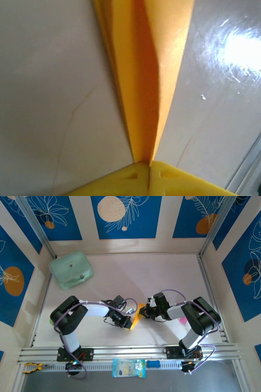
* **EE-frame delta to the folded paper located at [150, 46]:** 0.000m to the right, 0.052m up, 0.006m back.
